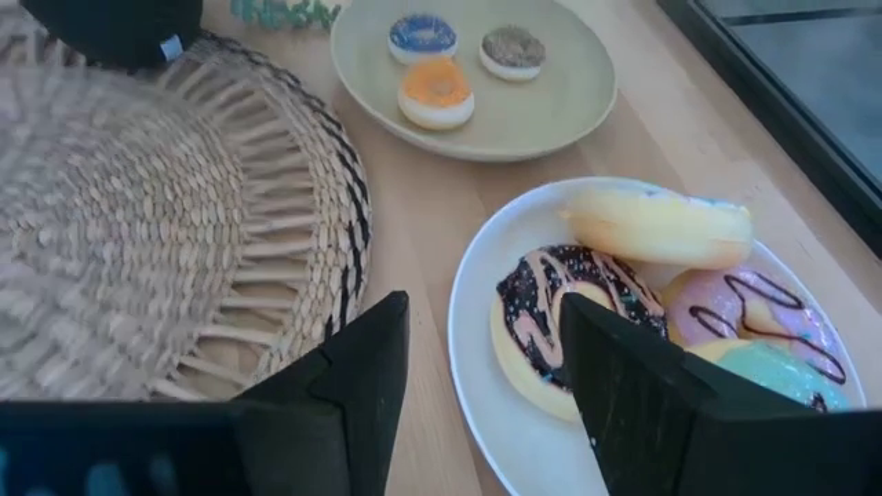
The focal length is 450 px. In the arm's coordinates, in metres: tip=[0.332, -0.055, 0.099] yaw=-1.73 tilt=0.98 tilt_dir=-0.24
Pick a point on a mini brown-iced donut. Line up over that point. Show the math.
Mini brown-iced donut: pixel (561, 269)
Where the gripper would land: (434, 430)
Error right in the image ≈ 0.056 m
Error up in the image ≈ 0.066 m
Image right, in the arm's axes = (cos(yaw), sin(yaw)) = (cos(-1.73), sin(-1.73)) = (-0.159, -0.987)
Image up, in the arm's axes = (-sin(yaw), cos(yaw)) = (0.987, -0.159)
Move = error right × image right + error up × image up = 0.056 × (-0.159, -0.987) + 0.066 × (0.987, -0.159) = (0.056, -0.066) m
Target = tip + move = (0.332, -0.055) + (0.056, -0.066) = (0.388, -0.121) m
Distance to move = √(0.056² + (-0.066)²) = 0.087 m
Lined up already (within 0.02 m)? 0.087 ≥ 0.02, so no
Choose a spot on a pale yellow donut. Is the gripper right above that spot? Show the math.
Pale yellow donut: pixel (656, 226)
Where the gripper would land: (434, 430)
Error right in the image ≈ 0.087 m
Error up in the image ≈ 0.069 m
Image right, in the arm's axes = (cos(yaw), sin(yaw)) = (cos(-1.73), sin(-1.73)) = (-0.159, -0.987)
Image up, in the arm's axes = (-sin(yaw), cos(yaw)) = (0.987, -0.159)
Move = error right × image right + error up × image up = 0.087 × (-0.159, -0.987) + 0.069 × (0.987, -0.159) = (0.054, -0.097) m
Target = tip + move = (0.332, -0.055) + (0.054, -0.097) = (0.386, -0.152) m
Distance to move = √(0.054² + (-0.097)²) = 0.111 m
Lined up (within 0.02 m)? 0.111 ≥ 0.02, so no
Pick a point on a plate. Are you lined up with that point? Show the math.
Plate: pixel (538, 115)
Where the gripper would land: (434, 430)
Error right in the image ≈ 0.068 m
Error up in the image ≈ 0.202 m
Image right, in the arm's axes = (cos(yaw), sin(yaw)) = (cos(-1.73), sin(-1.73)) = (-0.159, -0.987)
Image up, in the arm's axes = (-sin(yaw), cos(yaw)) = (0.987, -0.159)
Move = error right × image right + error up × image up = 0.068 × (-0.159, -0.987) + 0.202 × (0.987, -0.159) = (0.189, -0.099) m
Target = tip + move = (0.332, -0.055) + (0.189, -0.099) = (0.521, -0.154) m
Distance to move = √(0.189² + (-0.099)²) = 0.213 m
Lined up (within 0.02 m)? 0.213 ≥ 0.02, so no
